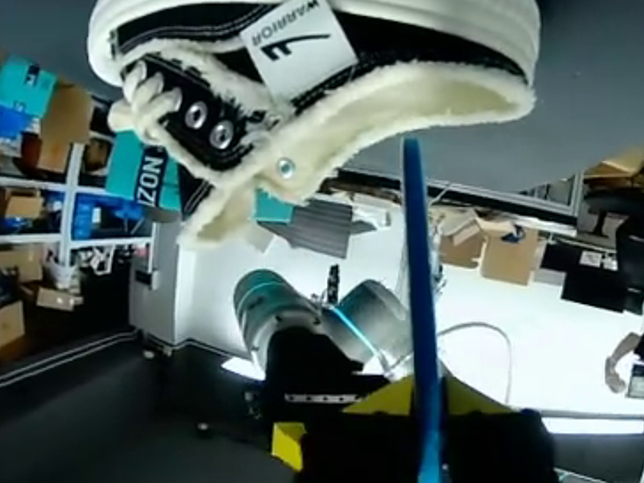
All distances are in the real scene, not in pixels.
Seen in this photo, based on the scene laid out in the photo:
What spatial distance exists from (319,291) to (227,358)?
53.62 inches

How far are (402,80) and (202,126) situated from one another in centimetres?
8.1

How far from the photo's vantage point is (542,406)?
9.411 feet

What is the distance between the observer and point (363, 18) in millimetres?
117

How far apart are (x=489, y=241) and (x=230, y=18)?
1761 millimetres

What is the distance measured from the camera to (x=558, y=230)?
4.254ft

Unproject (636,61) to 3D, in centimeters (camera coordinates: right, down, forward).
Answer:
(14.6, -9.2, 11.7)

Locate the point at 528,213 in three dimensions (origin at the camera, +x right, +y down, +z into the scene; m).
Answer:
(0.763, -0.107, 1.233)

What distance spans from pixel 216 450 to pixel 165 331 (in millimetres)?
1419

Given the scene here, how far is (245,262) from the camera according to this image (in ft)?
12.31

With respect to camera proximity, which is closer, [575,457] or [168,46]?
[168,46]

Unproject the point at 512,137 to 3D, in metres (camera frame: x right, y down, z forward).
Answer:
(0.179, -0.102, 0.313)

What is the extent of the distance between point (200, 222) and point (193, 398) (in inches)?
170.20

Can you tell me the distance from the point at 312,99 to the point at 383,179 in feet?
4.36

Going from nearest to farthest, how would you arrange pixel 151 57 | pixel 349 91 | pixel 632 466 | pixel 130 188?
1. pixel 349 91
2. pixel 151 57
3. pixel 130 188
4. pixel 632 466

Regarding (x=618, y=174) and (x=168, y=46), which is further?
(x=618, y=174)

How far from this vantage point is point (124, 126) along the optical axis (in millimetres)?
193

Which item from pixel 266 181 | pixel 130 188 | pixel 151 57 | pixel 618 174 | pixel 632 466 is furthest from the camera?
pixel 632 466

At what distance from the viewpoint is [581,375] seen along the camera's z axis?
270.9 cm

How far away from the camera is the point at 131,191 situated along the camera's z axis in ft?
1.71

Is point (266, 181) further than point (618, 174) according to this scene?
No

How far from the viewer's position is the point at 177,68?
146 millimetres

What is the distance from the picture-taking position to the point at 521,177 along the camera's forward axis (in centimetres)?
48.2
